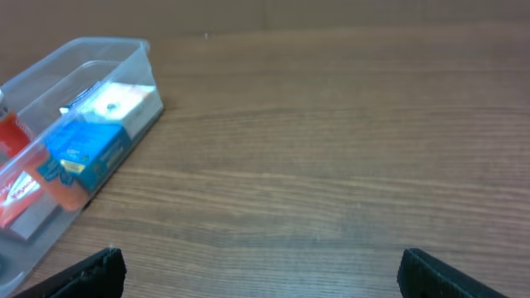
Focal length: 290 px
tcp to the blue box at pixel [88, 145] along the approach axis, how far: 24.1 cm
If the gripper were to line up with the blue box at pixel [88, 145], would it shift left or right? left
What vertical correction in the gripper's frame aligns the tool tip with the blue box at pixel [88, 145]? down by 5.5 cm
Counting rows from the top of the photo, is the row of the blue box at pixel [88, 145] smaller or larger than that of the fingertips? smaller
